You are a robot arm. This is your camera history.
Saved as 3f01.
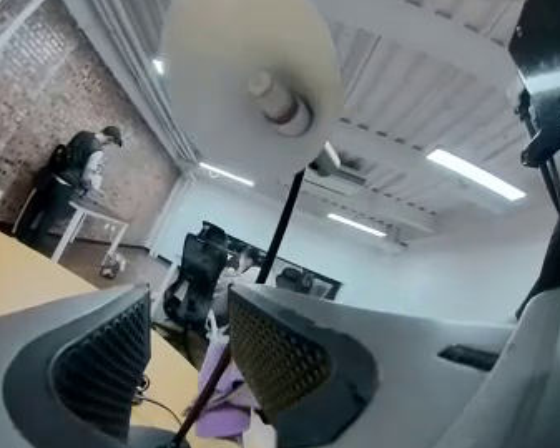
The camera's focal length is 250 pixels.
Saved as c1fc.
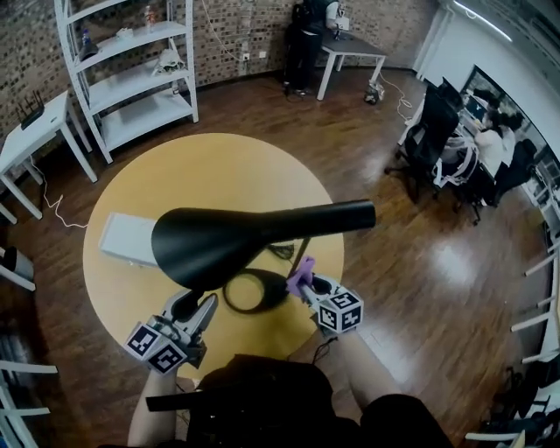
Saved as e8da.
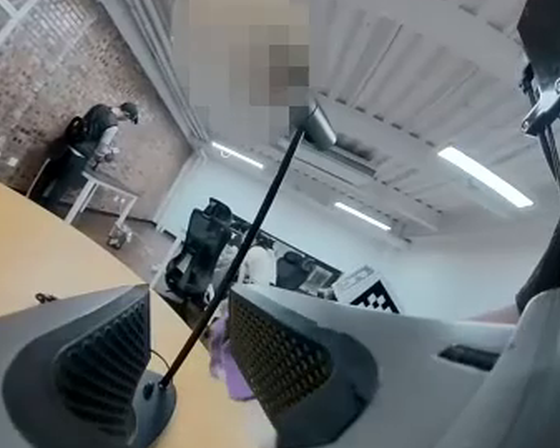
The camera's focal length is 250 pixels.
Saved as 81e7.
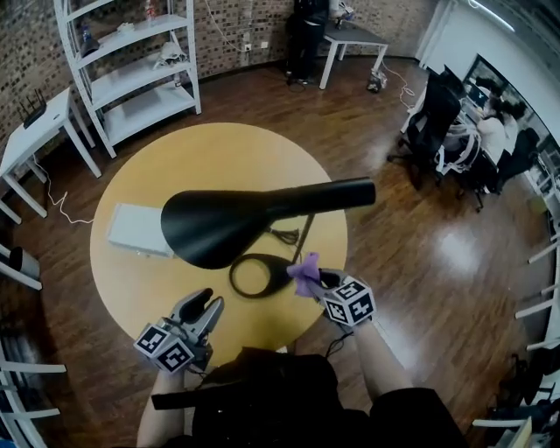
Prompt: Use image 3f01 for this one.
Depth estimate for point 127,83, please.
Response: 2.45 meters

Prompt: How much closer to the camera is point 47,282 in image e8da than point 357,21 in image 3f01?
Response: 1.04 meters

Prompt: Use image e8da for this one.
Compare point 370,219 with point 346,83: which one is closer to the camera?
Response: point 346,83

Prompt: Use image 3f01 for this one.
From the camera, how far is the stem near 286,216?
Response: 0.30 meters

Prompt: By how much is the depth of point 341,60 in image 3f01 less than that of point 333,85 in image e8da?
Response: 0.58 meters

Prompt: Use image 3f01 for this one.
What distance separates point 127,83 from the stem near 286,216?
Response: 3.40 meters

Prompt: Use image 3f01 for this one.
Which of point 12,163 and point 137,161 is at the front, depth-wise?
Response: point 12,163

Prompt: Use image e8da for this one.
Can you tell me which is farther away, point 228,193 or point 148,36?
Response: point 228,193

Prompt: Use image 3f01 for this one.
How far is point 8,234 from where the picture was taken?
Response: 1.57 meters

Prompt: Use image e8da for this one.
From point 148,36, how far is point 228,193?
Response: 3.10 meters

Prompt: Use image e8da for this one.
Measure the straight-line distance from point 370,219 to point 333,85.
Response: 2.97 meters

